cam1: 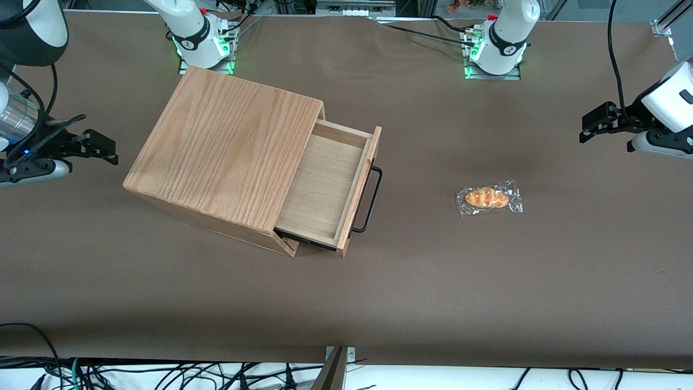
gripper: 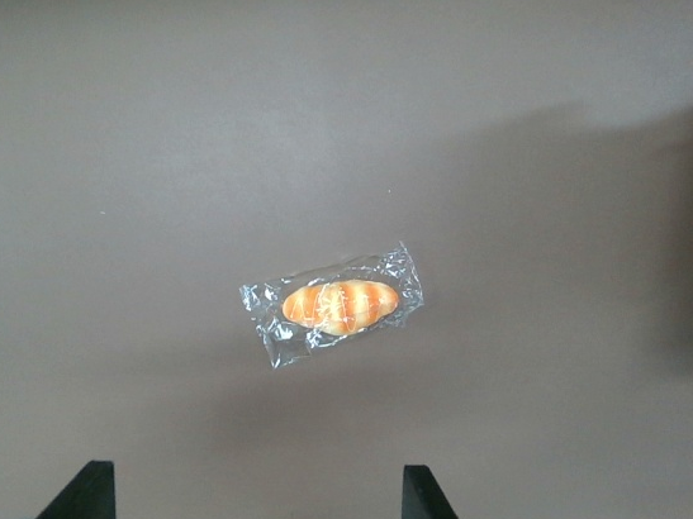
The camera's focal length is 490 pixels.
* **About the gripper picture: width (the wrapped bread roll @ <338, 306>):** 64mm
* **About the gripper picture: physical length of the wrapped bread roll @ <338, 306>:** 131mm
